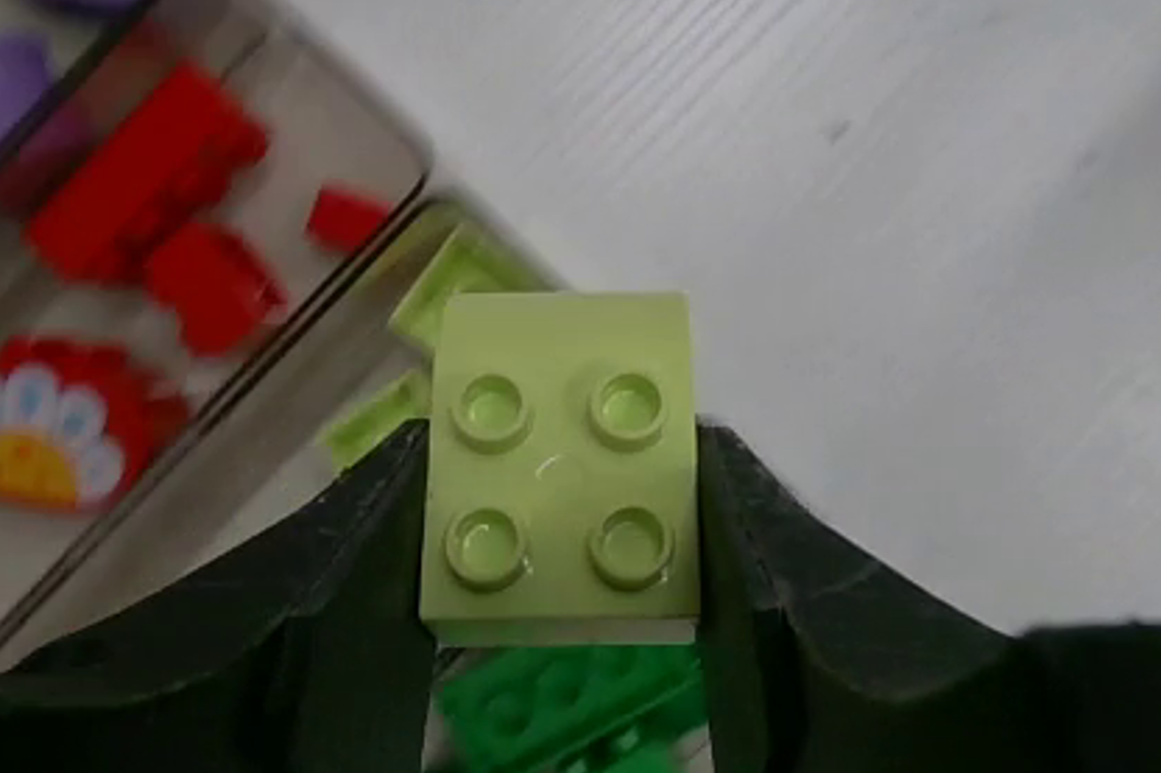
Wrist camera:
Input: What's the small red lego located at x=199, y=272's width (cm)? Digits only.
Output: 2.7
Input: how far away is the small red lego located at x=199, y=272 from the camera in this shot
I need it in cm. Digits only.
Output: 28.0
